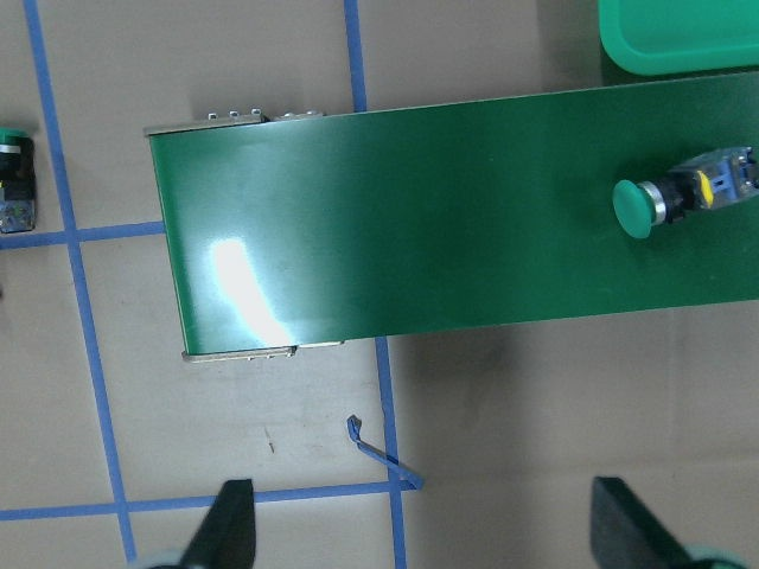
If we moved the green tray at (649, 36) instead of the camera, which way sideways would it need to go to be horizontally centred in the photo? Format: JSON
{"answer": "left"}
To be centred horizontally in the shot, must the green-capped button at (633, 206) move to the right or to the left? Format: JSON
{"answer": "left"}
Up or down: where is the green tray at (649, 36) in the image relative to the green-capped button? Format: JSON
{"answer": "up"}
